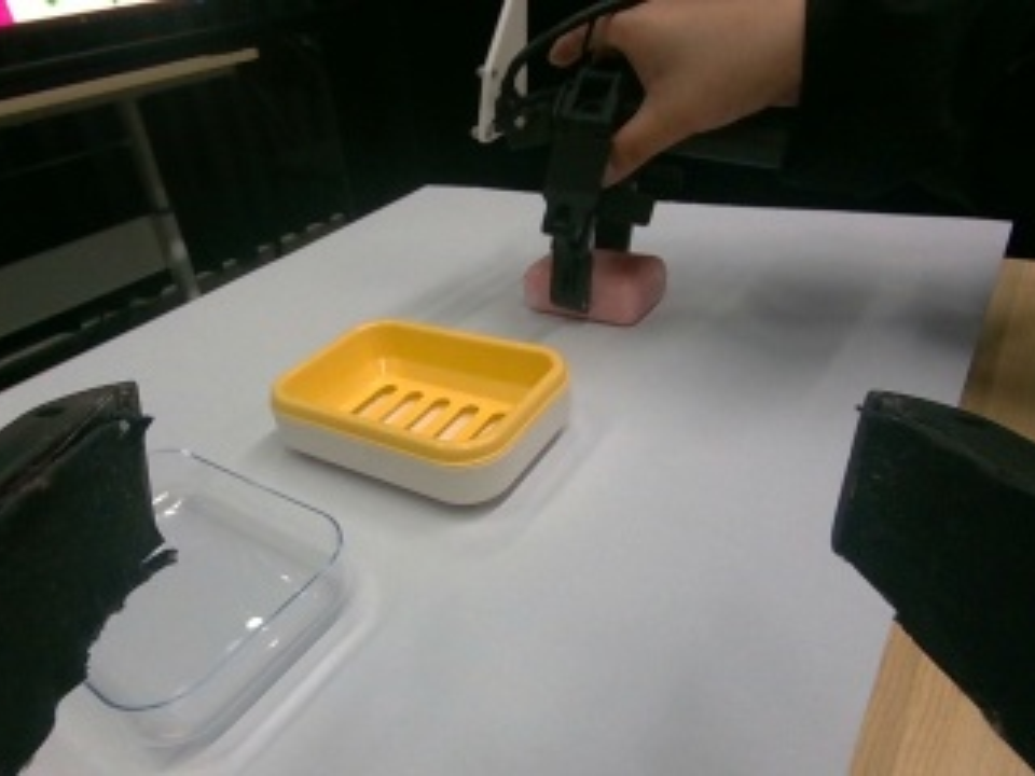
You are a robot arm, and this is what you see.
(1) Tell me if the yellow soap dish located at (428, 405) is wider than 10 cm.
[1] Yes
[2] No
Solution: [1] Yes
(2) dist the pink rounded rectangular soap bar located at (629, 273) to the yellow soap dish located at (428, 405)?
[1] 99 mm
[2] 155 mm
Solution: [2] 155 mm
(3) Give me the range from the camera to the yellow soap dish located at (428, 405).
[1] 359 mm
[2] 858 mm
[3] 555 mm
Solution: [1] 359 mm
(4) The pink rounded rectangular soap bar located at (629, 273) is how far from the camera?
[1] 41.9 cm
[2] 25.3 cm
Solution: [1] 41.9 cm
